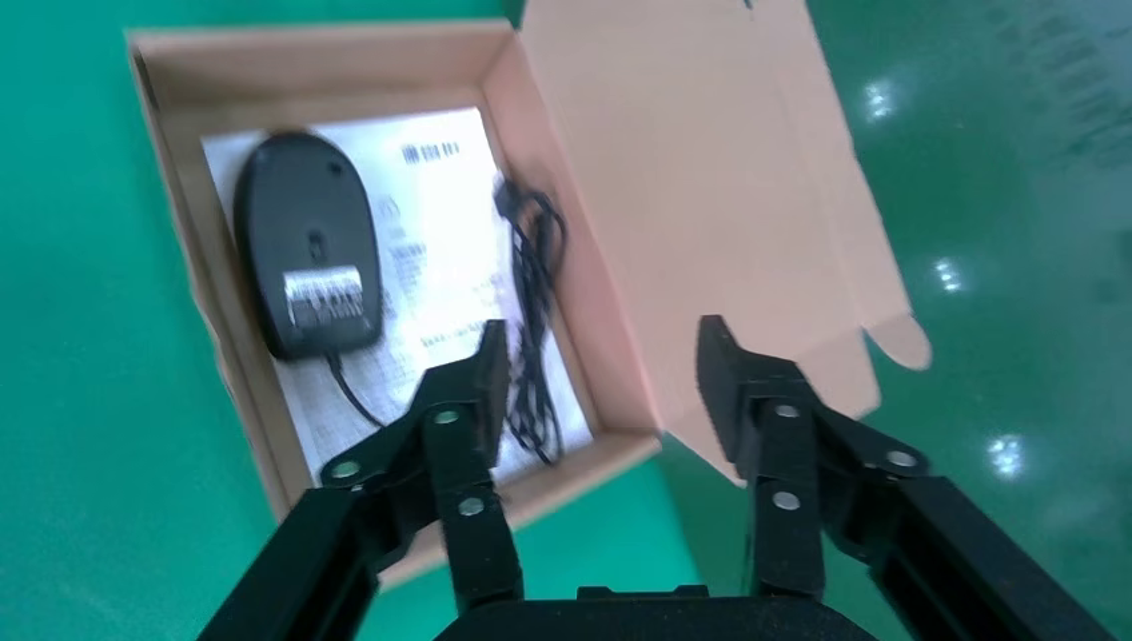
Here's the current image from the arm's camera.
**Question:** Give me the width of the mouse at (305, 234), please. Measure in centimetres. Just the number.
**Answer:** 5.8

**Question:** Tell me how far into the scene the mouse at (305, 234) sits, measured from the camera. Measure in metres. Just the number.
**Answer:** 0.263

